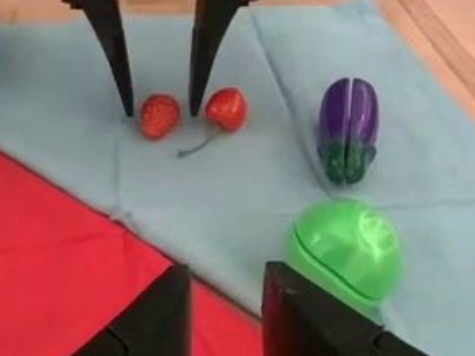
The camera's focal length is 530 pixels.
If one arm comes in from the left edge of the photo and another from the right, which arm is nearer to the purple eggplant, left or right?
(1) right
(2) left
(1)
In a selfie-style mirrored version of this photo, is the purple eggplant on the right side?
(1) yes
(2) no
(2)
